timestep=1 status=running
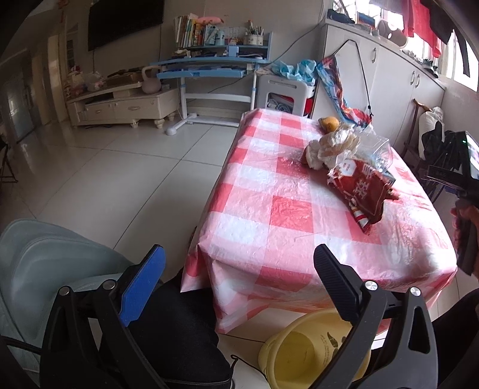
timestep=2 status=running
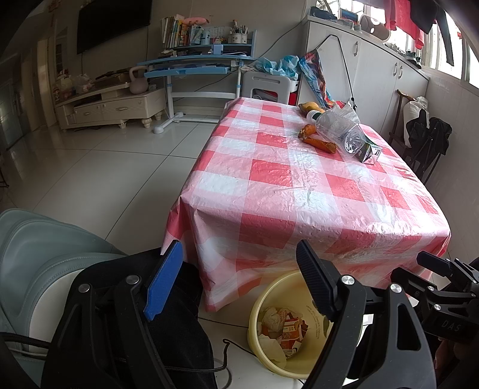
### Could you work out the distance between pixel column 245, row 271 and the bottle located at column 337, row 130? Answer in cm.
About 30.0 centimeters.

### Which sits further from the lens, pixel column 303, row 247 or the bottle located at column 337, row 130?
The bottle located at column 337, row 130.

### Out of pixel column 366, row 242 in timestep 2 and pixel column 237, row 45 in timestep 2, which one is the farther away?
Pixel column 237, row 45 in timestep 2.

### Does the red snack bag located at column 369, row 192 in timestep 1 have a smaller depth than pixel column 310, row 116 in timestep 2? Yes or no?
Yes.

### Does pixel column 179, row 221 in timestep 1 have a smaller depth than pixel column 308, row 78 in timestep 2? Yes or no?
Yes.

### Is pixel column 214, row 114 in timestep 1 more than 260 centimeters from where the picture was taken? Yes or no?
No.

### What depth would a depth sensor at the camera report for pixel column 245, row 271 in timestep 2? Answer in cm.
About 30.8 centimeters.

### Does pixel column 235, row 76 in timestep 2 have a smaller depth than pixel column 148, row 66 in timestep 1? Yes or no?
No.

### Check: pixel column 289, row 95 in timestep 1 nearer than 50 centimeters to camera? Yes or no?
No.

